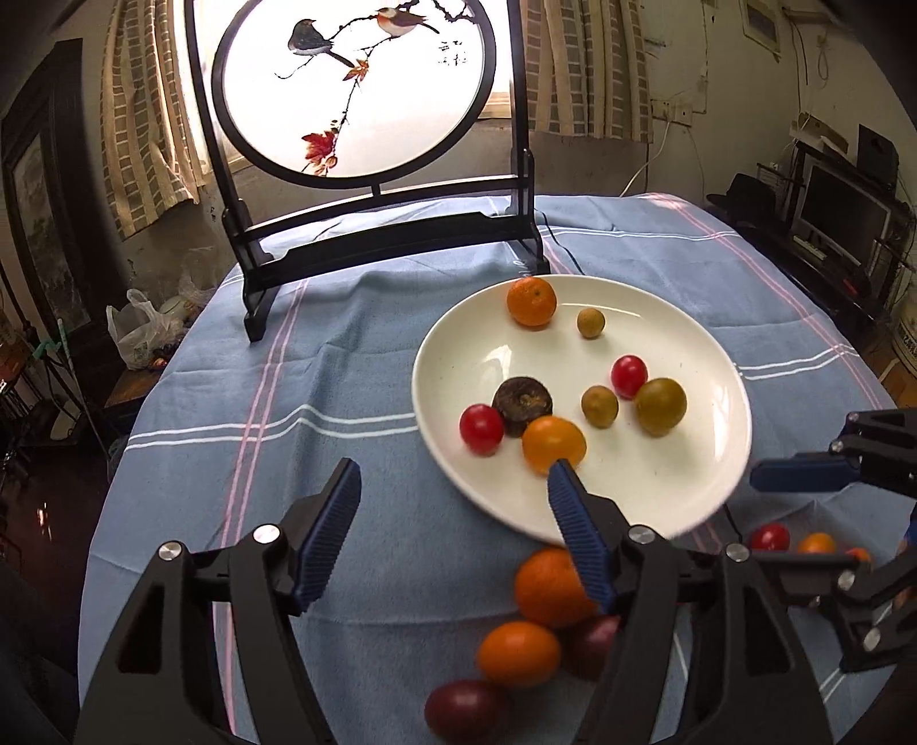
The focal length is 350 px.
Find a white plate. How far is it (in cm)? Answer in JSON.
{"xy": [670, 482], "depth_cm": 19.1}
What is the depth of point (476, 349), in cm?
29.1
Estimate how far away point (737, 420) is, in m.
0.192
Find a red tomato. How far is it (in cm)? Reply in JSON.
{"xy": [482, 423], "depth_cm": 21.0}
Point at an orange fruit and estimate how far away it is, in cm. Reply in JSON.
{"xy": [520, 655], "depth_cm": 11.6}
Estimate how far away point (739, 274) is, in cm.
37.2
